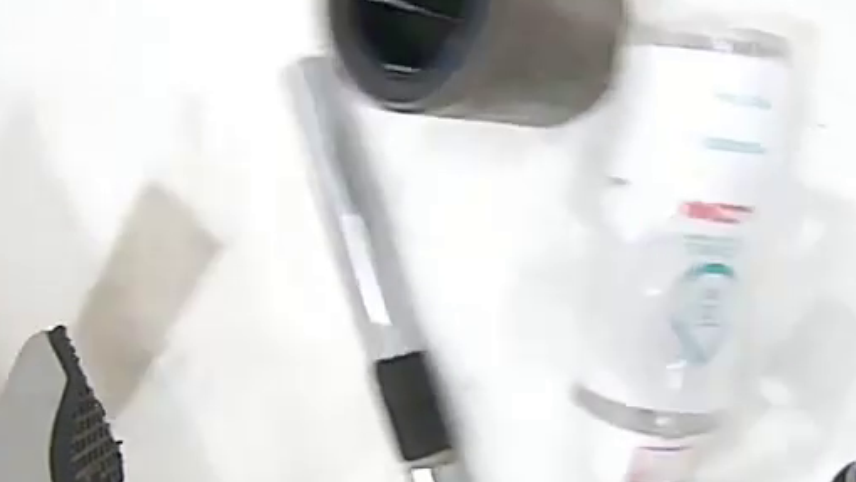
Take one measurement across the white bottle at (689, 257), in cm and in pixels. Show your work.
Actual span ≈ 3.7 cm
Edges: (596, 244), (752, 266)
Span in pixels = sqrt((752 - 596)^2 + (266 - 244)^2) = 158 px
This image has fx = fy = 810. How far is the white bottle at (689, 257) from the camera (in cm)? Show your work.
Depth = focal length * actual span / span in pixels = 810 * 3.7 / 158 = 19.0 cm
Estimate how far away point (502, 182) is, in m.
0.245
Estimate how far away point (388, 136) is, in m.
0.264
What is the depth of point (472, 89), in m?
0.177
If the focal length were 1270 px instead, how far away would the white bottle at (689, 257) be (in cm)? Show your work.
Depth = focal length * actual span / span in pixels = 1270 * 3.7 / 158 = 29.7 cm
